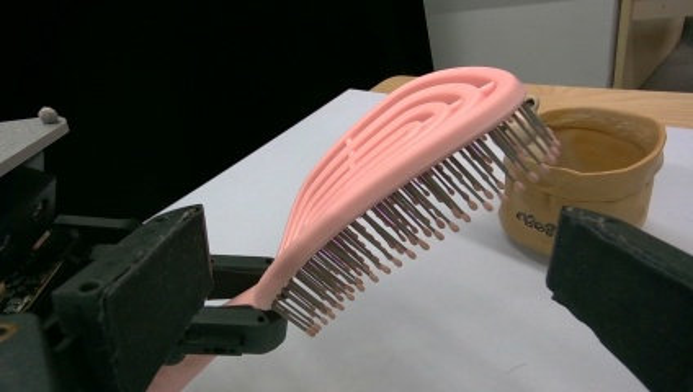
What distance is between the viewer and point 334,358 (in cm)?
23.2

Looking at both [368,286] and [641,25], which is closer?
[368,286]

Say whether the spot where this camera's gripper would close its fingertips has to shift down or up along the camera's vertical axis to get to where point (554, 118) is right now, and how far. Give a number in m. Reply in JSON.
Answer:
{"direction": "up", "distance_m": 0.057}

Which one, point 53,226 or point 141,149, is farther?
point 141,149

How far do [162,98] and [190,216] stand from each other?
119.0 centimetres

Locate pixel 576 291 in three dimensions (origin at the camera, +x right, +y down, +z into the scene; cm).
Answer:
(5.6, 2.3, 8.5)

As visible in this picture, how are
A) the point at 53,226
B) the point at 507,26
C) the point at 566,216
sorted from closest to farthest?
the point at 566,216 → the point at 53,226 → the point at 507,26

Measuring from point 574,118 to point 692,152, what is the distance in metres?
0.119

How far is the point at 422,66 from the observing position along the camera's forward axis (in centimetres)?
149.9

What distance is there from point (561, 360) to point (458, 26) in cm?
154.9

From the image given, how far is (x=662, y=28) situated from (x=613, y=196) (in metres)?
1.650

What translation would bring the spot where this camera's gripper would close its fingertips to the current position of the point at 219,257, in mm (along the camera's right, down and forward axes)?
(-71, 24, 63)

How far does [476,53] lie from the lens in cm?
148.8

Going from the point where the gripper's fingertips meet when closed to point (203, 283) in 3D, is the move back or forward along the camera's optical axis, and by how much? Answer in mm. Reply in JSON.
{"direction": "back", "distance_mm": 25}

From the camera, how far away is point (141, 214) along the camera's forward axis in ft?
3.822

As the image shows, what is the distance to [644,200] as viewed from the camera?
0.195 m

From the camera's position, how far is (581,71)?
1.261 m

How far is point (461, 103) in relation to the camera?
0.105 metres

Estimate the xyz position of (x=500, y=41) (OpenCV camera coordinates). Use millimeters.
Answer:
(609, -605, 1385)

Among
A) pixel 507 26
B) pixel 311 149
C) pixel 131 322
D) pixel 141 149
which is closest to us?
pixel 131 322

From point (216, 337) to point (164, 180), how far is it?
1179mm

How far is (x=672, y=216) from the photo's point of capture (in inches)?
9.08

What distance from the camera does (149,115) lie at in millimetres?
1085

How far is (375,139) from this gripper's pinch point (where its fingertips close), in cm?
3.2

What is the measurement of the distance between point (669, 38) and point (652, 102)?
4.988ft

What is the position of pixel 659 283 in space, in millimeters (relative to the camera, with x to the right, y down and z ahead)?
(58, 16, 65)

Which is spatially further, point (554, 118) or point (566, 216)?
point (554, 118)
